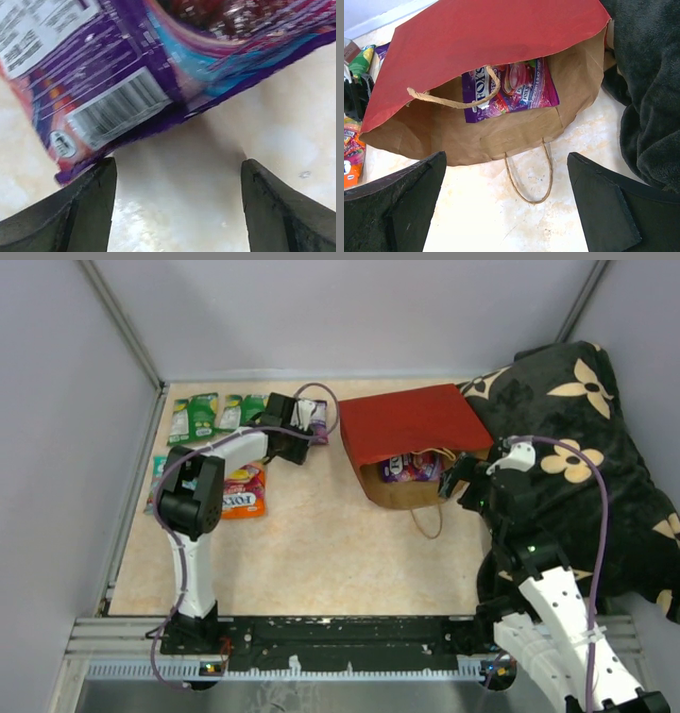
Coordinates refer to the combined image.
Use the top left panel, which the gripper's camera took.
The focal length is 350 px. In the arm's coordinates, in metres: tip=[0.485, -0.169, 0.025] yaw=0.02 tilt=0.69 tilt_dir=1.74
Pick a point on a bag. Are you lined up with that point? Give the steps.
Bag: at (141, 70)
Spot straight below the gripper: (179, 167)
Gap right in the image ≈ -0.007 m
Gap up in the image ≈ 0.043 m
Image right, in the arm's axes = (cos(yaw), sin(yaw)) = (cos(0.02), sin(0.02)) = (1.000, 0.020)
Image up, in the arm's axes = (-sin(yaw), cos(yaw)) = (-0.020, 1.000)
Move = gap right * image right + gap up * image up = -0.007 * (1.000, 0.020) + 0.043 * (-0.020, 1.000) = (-0.008, 0.043) m
Goal = tip + move = (0.485, -0.169) + (-0.008, 0.043) = (0.477, -0.126) m
Distance to move = sqrt((-0.008)^2 + 0.043^2) = 0.044 m
Lined up (within 0.02 m)? 0.044 >= 0.02, so no
